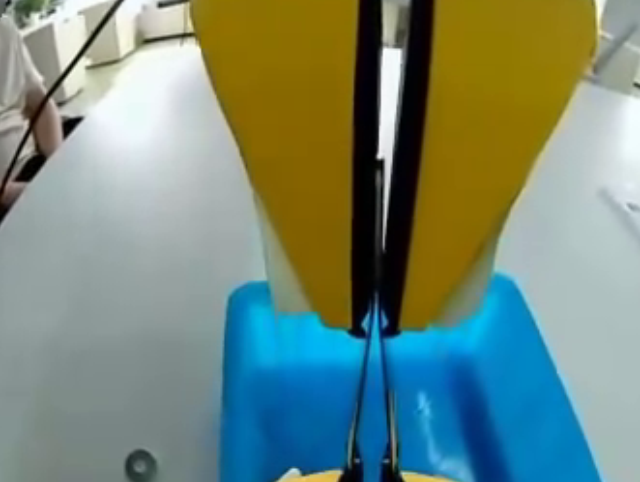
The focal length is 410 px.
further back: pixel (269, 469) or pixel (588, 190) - pixel (588, 190)
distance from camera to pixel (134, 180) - 0.32 metres
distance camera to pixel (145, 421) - 0.17 metres
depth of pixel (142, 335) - 0.20 metres
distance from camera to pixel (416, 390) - 0.18 metres
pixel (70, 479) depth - 0.14 metres
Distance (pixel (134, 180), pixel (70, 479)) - 0.25 metres
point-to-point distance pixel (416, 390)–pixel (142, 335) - 0.15 metres
